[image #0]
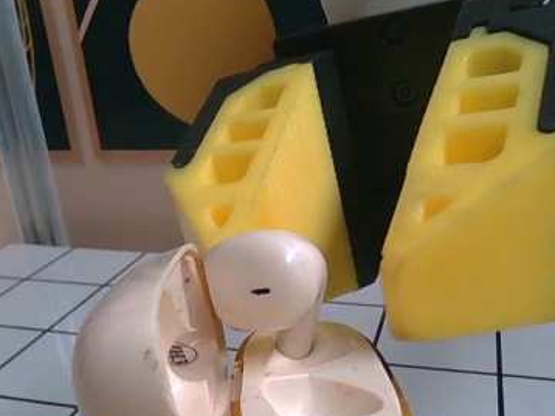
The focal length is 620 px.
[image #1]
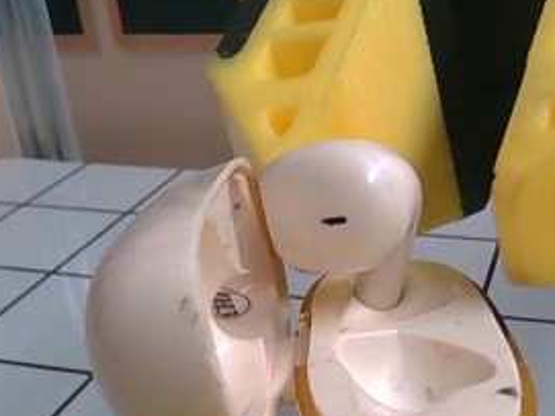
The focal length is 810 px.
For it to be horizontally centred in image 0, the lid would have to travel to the right.
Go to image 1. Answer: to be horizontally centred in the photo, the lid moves right.
